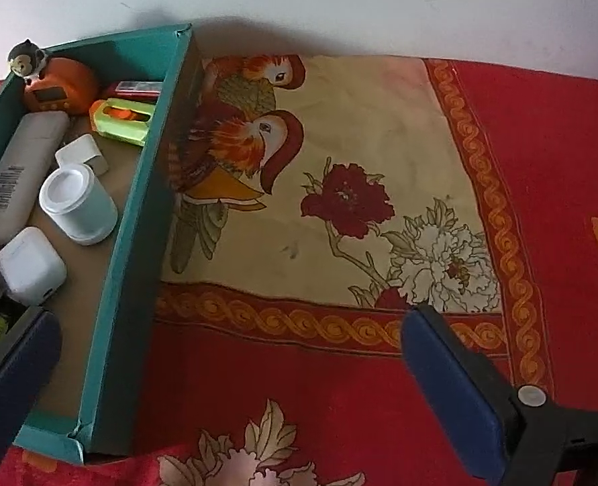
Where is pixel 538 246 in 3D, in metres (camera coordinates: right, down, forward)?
(0.166, 0.007, 0.252)

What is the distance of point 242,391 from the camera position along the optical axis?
218 millimetres

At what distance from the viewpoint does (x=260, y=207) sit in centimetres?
27.7

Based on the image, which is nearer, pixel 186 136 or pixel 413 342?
pixel 413 342

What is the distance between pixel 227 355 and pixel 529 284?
0.194 metres

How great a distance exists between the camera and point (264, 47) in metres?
0.354

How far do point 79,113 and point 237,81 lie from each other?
0.150 m

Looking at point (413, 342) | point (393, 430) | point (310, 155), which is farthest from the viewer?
point (310, 155)

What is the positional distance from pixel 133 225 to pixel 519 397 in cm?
19.8

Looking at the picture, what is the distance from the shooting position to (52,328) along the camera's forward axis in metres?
0.094

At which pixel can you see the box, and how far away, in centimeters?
[132,277], 20.9 centimeters

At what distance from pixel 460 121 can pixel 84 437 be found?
0.329 m

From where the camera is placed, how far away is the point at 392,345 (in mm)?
228

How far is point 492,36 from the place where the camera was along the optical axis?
0.316m

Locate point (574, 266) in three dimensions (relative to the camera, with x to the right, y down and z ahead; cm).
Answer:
(19.4, 2.3, 24.3)

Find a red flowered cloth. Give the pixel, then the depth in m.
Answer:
(434,210), 0.269 m

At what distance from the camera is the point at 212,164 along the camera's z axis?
0.296m

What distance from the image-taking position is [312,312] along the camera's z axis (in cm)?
24.0

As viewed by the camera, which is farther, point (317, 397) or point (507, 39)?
point (507, 39)
